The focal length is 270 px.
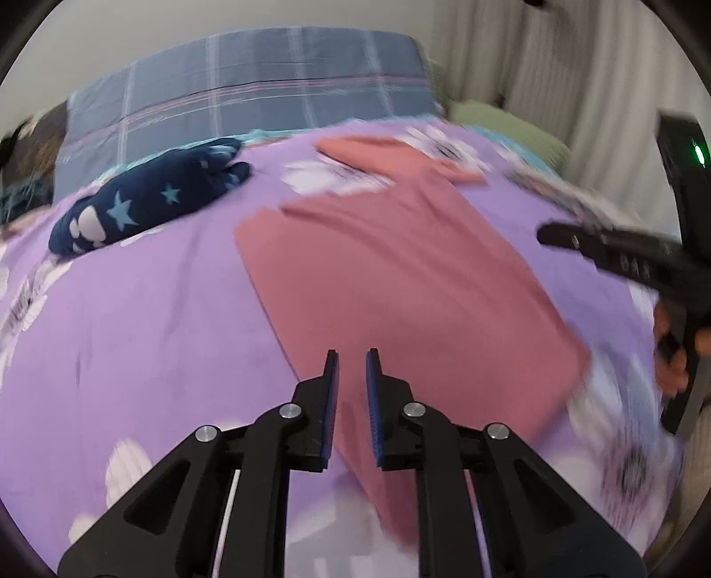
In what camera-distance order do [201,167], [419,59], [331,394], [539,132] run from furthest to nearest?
[419,59] > [539,132] > [201,167] > [331,394]

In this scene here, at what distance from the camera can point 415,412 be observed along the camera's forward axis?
0.076 meters

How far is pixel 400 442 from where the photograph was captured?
0.068 meters

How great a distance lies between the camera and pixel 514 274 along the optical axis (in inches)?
7.98

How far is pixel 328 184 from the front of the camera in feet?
1.034

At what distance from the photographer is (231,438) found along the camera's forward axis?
6.9 cm

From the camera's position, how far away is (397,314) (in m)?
0.182

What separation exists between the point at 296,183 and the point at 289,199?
42 millimetres

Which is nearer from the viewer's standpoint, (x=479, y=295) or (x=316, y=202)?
(x=479, y=295)

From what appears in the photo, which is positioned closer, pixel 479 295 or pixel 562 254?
pixel 479 295

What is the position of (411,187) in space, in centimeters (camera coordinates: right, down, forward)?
(6.5, -11.5, 29.1)

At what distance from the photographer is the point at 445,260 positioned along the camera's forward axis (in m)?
0.218

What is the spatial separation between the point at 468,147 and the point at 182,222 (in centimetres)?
69.2

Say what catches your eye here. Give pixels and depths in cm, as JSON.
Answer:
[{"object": "dusty-pink garment", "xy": [400, 275], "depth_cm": 20.7}, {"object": "purple flowered bedspread", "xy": [133, 311], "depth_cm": 17.6}]

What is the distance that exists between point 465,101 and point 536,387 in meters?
1.496

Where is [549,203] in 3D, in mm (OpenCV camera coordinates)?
(349, -154, 380)

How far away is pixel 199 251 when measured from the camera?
22.8 centimetres

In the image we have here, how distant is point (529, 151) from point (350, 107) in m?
0.648
